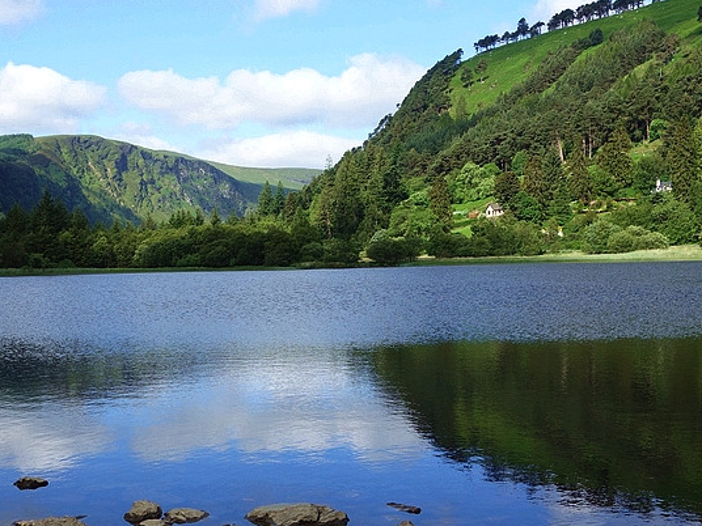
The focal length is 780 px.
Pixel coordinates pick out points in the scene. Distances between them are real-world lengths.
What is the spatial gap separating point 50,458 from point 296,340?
29642mm

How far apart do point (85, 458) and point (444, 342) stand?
99.7 feet

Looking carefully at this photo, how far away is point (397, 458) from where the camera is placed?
24950 millimetres

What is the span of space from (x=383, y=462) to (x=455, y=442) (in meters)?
3.36

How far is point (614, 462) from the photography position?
24.1 m

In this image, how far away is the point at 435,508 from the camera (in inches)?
790

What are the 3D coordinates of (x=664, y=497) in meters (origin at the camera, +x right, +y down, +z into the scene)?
(8.12, 6.16, 20.81)

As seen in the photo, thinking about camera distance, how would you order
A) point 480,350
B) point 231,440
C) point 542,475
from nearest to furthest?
point 542,475 → point 231,440 → point 480,350

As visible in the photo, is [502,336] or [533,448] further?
[502,336]

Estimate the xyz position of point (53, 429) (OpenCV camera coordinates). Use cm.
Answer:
(-1140, 640, 2875)

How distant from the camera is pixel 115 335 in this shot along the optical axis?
58614 millimetres

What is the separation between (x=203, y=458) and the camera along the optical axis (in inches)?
982

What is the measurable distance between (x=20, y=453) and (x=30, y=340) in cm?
3242

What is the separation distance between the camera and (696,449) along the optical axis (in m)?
25.5

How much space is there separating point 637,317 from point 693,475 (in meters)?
42.0

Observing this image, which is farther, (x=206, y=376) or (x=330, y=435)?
(x=206, y=376)

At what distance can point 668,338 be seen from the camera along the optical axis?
50.4 meters

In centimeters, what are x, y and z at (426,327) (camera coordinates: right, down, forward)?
(561, 502, 5981)

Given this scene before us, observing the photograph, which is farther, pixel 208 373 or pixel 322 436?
pixel 208 373

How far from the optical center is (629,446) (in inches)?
1021

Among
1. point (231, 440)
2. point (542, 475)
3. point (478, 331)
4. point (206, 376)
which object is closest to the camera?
point (542, 475)

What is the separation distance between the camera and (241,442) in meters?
27.0

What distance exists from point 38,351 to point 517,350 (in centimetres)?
3069
